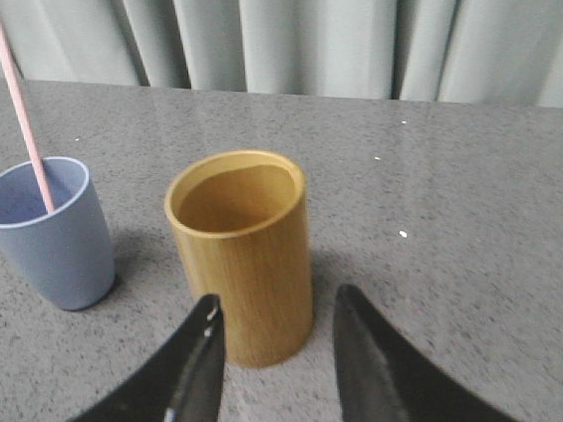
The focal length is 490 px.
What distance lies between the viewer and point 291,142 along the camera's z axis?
0.55 metres

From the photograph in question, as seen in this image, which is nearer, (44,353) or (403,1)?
(44,353)

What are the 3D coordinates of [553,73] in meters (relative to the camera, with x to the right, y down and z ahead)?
(0.310, -0.158, 0.564)

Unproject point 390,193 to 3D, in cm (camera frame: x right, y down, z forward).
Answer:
(10.3, -1.7, 46.9)

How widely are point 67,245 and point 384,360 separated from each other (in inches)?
11.89

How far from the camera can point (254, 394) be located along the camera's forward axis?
325mm

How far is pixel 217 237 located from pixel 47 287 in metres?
0.18

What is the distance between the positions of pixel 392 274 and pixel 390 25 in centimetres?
30.5

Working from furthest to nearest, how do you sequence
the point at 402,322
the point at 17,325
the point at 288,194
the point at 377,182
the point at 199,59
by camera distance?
the point at 199,59 → the point at 377,182 → the point at 17,325 → the point at 402,322 → the point at 288,194

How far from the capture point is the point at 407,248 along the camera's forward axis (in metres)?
0.41

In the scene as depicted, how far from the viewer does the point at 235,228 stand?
345mm

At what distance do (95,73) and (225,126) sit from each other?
24.3 cm

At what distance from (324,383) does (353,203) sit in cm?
18.5

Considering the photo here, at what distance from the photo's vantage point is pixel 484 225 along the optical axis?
0.43 meters

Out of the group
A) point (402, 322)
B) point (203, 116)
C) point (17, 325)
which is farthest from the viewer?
point (203, 116)

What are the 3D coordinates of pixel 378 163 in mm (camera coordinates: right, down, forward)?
(100, -49, 505)

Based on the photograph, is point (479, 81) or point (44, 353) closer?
point (44, 353)

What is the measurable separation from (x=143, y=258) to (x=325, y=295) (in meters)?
0.16

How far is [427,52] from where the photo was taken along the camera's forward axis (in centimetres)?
54.9

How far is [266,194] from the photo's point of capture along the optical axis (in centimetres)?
32.3

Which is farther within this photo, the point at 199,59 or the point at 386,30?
the point at 199,59

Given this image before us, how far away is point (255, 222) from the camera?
0.34m

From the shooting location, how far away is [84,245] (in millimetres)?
348
